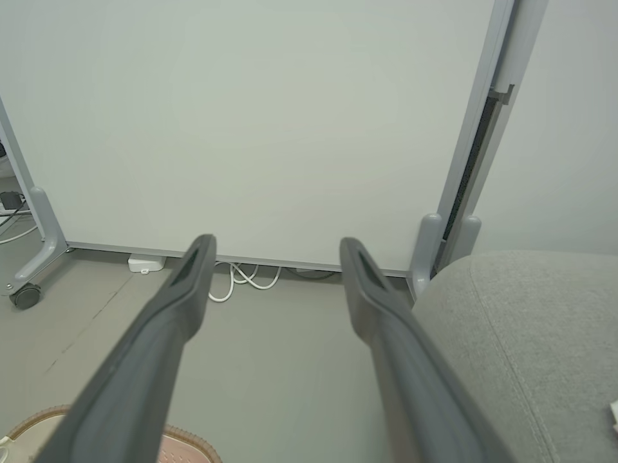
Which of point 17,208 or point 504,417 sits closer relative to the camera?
point 504,417

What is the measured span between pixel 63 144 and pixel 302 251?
610 mm

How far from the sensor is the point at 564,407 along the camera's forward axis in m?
0.237

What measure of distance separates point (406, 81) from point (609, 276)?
16.01 inches

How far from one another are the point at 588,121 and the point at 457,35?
29.0 cm

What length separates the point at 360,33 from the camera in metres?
0.525

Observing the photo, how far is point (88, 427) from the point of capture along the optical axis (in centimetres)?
4.9

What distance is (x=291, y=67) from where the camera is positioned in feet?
1.829

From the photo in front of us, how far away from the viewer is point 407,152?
0.632 metres

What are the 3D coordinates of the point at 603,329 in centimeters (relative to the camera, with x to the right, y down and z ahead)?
(25.7, 8.6, 28.6)

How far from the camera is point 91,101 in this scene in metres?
0.605

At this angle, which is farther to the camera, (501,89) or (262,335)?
(262,335)

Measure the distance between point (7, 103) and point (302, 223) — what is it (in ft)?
2.334

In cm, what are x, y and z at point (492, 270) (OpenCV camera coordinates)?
(21.2, 4.5, 38.4)

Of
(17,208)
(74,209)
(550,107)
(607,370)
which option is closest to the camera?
(607,370)

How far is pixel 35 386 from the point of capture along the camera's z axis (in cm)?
54.5

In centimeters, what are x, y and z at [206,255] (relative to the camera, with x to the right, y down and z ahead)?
(-3.1, 0.7, 9.3)

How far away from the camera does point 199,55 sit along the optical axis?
1.811ft

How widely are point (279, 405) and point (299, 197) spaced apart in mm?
415

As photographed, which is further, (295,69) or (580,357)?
(295,69)

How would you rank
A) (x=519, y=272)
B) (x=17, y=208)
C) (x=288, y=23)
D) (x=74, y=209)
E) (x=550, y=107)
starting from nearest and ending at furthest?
(x=519, y=272)
(x=288, y=23)
(x=550, y=107)
(x=74, y=209)
(x=17, y=208)

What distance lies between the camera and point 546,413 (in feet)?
0.781

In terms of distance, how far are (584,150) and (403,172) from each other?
0.326m
